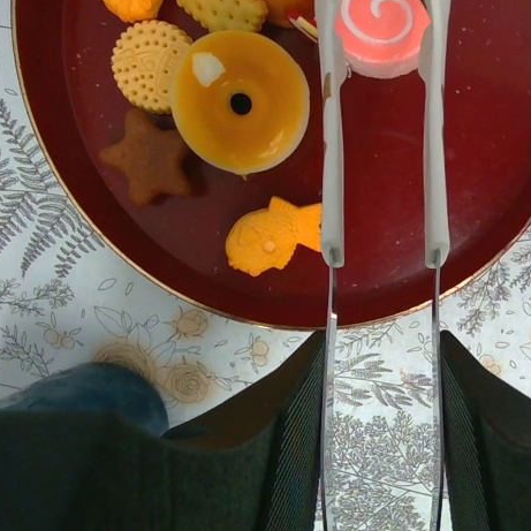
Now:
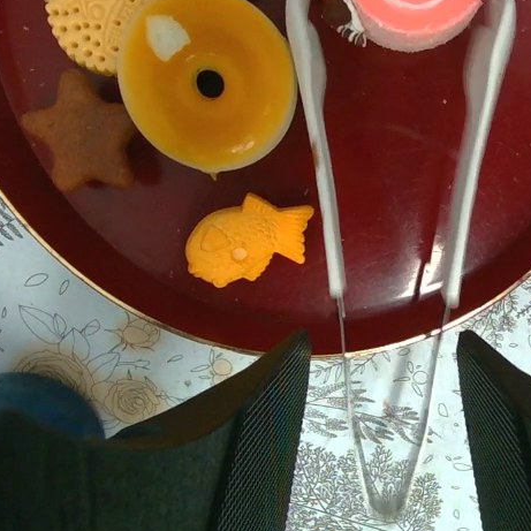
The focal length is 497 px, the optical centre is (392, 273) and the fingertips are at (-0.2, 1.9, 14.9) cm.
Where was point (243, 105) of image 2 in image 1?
[266, 118]
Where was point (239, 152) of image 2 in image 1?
[265, 156]
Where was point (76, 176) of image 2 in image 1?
[147, 191]
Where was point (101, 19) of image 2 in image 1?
[153, 70]
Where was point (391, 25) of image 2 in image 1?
[367, 58]
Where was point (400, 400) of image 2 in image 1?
[415, 368]
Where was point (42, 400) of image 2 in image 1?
[115, 385]
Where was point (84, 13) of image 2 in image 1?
[140, 67]
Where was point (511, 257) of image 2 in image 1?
[497, 232]
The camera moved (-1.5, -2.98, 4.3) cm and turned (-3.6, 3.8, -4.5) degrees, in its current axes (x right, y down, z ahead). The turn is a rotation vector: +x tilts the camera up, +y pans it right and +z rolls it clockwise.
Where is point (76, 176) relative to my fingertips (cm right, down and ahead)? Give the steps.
Match in image 1: (147, 191)
Lens distortion: small
Without the rotation = (147, 191) rotated by (3.6, -3.8, 4.5) degrees = (110, 134)
Disparity in y = 134 − 176 = -42 px
Pixels from centre = 134 − 273 = -139 px
Depth = (focal length × move down − pixels from centre × move ahead) / disparity = (497 × (-2.98) − (-139) × 4.3) / (-42) = (-1481.06 − (-597.7)) / (-42) = -883.36 / (-42) = 21.0 cm
Right of the camera = (x − centre x) × depth / focal length = (76 − 392) × 21.0 / 497 = -13.4 cm
Down from the camera = (y − centre y) × depth / focal length = (176 − 273) × 21.0 / 497 = -4.1 cm
From the fingertips = (right, down, depth) − fingertips = (-13.4, -4.1, 21.0) − (-0.2, 1.9, 14.9) = (-13.2, -6.0, 6.1) cm
Would the fingertips close on that exact spot? no
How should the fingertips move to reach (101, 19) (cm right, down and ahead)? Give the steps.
Match in image 1: (153, 70)
Lens distortion: small
Without the rotation = (153, 70) rotated by (3.6, -3.8, 4.5) degrees = (122, 4)
Disparity in x = 122 − 101 = 21 px
Pixels from centre = 122 − 392 = -270 px
Depth = (focal length × move right − pixels from centre × move ahead) / disparity = (497 × (-1.5) − (-270) × 4.3) / 21 = (-745.5 − (-1161)) / 21 = 415.5 / 21 = 19.8 cm
Right of the camera ≈ -11.8 cm
Down from the camera ≈ -10.3 cm
From the fingertips = (right, down, depth) − fingertips = (-11.8, -10.3, 19.8) − (-0.2, 1.9, 14.9) = (-11.6, -12.2, 4.9) cm
Would the fingertips close on that exact spot? no
